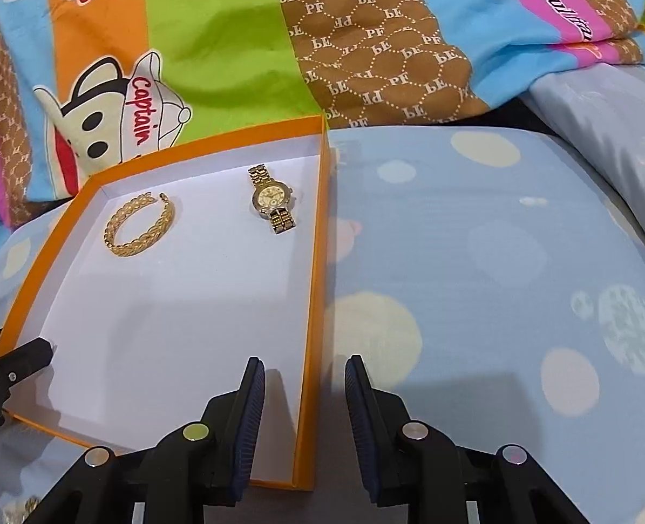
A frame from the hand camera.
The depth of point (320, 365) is 12.7 cm.
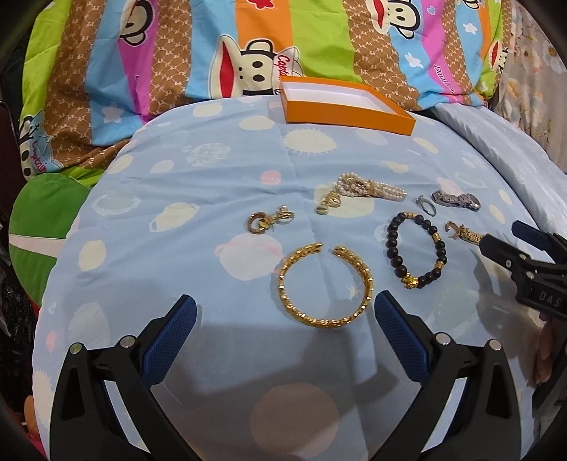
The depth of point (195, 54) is 35.0 cm.
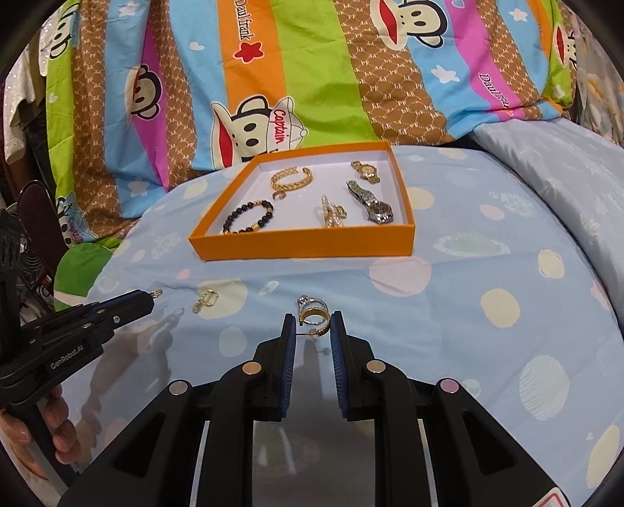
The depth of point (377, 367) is 7.6 cm.
